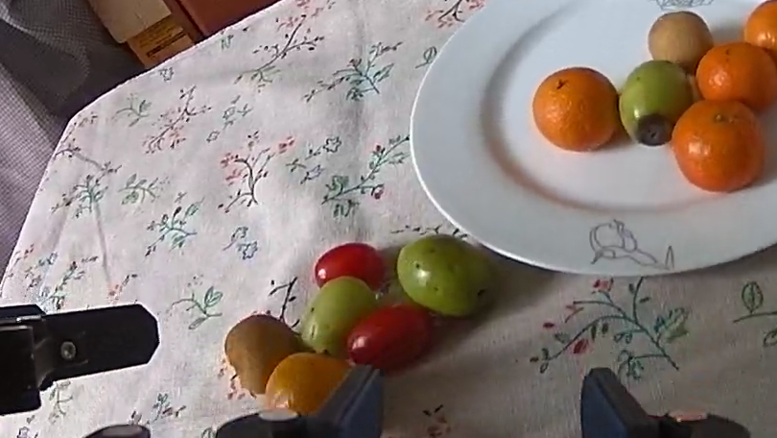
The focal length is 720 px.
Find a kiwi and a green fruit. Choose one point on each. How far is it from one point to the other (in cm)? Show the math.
Kiwi: at (676, 39), depth: about 26.4 cm
Green fruit: at (441, 274), depth: about 23.6 cm
Difference in the image plane: about 12.5 cm
Depth difference = 26.4 - 23.6 = 2.8 cm
Total distance = sqrt(difference in the image plane^2 + depth difference^2) = sqrt(12.5^2 + 2.8^2) = 12.8 cm
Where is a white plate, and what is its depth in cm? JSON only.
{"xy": [618, 208], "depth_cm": 24.5}
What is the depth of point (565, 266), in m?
0.23
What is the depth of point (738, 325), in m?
0.21
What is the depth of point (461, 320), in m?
0.24
